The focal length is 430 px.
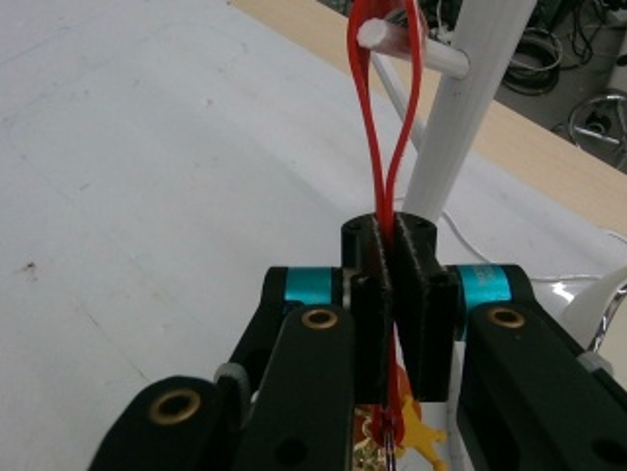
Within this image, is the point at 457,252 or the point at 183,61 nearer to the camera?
the point at 457,252

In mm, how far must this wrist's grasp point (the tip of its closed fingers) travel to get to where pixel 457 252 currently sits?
143

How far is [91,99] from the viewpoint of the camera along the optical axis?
0.313m

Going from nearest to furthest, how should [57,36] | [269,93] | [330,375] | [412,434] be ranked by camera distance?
[330,375] → [412,434] → [269,93] → [57,36]

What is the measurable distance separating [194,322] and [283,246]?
2.50 inches

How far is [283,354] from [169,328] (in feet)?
0.591

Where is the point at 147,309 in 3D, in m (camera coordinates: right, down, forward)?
(-0.088, 0.039, 0.232)

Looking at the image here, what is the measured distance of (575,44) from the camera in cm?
132.1

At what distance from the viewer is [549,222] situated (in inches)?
10.20

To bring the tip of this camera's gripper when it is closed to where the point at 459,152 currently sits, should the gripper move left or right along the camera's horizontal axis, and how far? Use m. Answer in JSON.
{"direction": "right", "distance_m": 0.042}

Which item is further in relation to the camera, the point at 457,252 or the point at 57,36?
the point at 57,36

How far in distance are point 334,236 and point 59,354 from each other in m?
0.155

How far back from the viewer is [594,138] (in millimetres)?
1022

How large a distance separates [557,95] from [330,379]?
1432mm

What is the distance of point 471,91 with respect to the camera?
137 millimetres

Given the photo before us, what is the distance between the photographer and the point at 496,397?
6.0cm

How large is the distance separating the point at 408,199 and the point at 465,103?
69mm

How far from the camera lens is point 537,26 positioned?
4.263 ft

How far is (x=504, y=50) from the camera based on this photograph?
4.91 inches

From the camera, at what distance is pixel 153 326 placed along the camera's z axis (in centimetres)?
22.7

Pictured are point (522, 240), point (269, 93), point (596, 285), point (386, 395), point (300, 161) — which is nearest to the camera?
point (386, 395)

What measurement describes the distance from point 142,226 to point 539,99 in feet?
4.213

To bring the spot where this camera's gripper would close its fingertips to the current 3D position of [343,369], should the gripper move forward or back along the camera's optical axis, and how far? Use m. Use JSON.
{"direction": "back", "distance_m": 0.052}

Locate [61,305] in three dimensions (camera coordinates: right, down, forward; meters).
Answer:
(-0.133, 0.037, 0.234)

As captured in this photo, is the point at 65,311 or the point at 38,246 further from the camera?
the point at 38,246

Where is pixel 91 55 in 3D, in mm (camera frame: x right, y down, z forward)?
(-170, -138, 336)

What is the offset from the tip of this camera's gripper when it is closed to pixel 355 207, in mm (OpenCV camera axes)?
(10, -24, 151)
